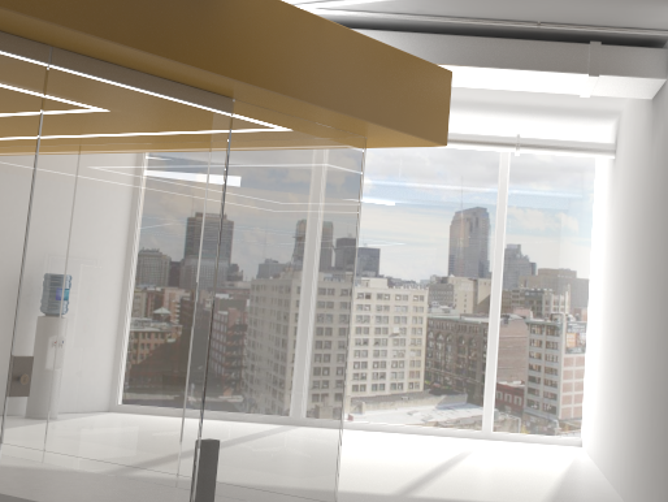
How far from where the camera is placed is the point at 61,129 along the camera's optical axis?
765 centimetres

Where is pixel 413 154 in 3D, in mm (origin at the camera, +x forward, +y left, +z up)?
(17707, -1229, 1491)

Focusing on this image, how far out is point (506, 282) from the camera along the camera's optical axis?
17.4m

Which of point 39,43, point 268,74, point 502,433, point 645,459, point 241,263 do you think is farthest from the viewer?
point 502,433

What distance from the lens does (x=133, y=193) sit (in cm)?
816

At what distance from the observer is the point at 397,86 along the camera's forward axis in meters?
9.74

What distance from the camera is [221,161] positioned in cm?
883

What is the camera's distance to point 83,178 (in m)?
7.81

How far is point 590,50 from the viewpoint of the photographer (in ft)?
34.7

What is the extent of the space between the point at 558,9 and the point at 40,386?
5.32 meters

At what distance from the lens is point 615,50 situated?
10.6m

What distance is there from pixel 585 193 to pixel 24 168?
11.4 m

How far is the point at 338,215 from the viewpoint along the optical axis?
32.7ft

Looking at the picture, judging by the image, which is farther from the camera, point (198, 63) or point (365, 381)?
point (365, 381)

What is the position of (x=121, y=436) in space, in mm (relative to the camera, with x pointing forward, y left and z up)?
(8181, 1428, -1247)

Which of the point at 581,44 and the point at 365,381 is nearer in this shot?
the point at 581,44

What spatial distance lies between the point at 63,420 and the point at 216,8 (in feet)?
9.55

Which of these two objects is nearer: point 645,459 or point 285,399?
point 285,399

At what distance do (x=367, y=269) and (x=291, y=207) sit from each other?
8.28m

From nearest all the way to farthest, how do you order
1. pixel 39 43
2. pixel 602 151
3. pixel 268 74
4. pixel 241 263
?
pixel 39 43, pixel 268 74, pixel 241 263, pixel 602 151

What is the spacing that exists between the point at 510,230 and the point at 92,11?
440 inches

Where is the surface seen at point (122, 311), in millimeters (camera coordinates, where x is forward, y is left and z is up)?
(8132, 1427, -401)

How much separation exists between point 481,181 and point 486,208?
0.43m
